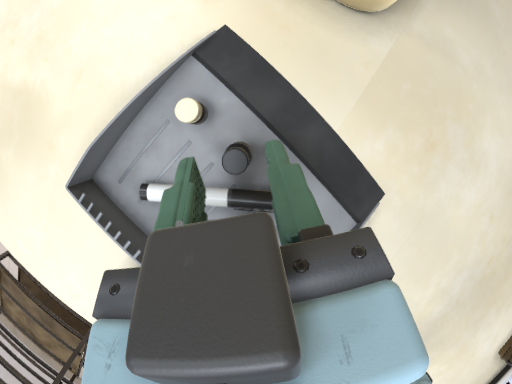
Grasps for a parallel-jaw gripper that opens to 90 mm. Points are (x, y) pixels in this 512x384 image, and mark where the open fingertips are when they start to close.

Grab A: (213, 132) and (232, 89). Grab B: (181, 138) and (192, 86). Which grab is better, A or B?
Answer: B

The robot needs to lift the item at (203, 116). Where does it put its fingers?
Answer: [[188, 135], [204, 91]]

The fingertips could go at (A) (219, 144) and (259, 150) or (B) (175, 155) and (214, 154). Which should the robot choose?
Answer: A

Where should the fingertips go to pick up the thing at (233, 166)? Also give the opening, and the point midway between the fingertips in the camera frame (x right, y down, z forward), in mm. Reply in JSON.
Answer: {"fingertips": [[215, 144], [260, 169]], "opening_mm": 39, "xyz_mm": [-14, -27, 189]}

